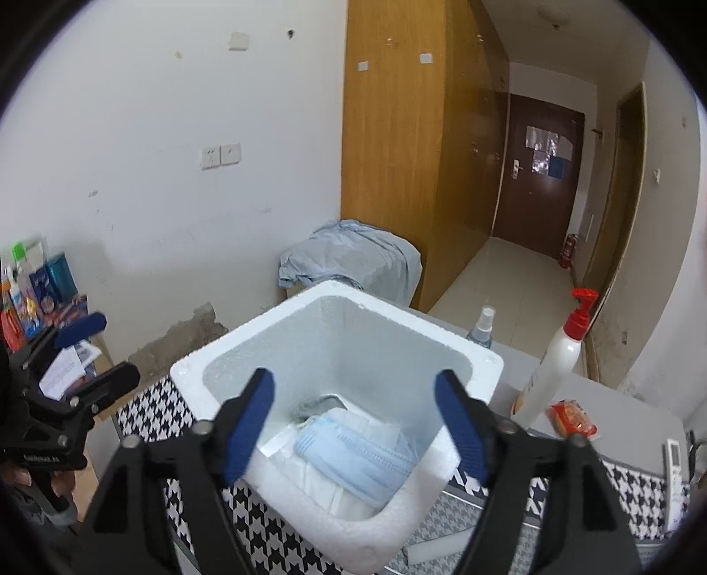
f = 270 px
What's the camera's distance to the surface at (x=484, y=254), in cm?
275.7 centimeters
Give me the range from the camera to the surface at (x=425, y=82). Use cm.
93.4 centimeters
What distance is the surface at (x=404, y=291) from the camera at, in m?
1.359 meters
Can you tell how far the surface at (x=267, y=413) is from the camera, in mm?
93 millimeters
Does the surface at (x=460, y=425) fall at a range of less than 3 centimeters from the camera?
No
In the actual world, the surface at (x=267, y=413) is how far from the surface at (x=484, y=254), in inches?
122.2 inches
